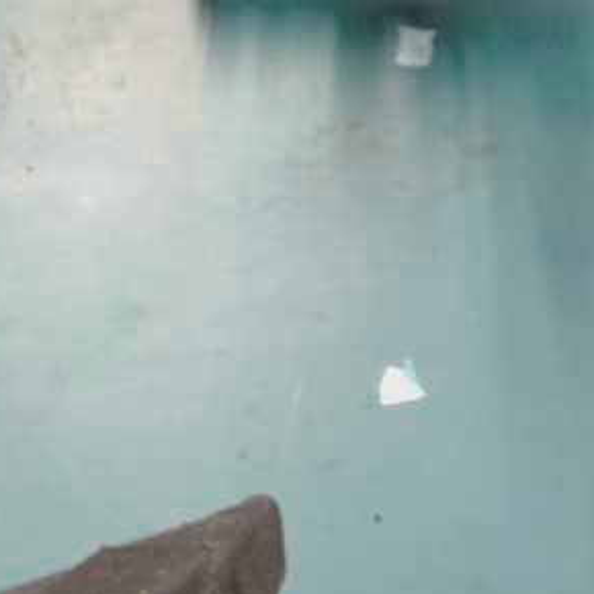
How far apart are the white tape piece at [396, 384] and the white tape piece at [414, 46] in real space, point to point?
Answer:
12.5 cm
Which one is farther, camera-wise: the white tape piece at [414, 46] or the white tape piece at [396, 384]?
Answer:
the white tape piece at [414, 46]
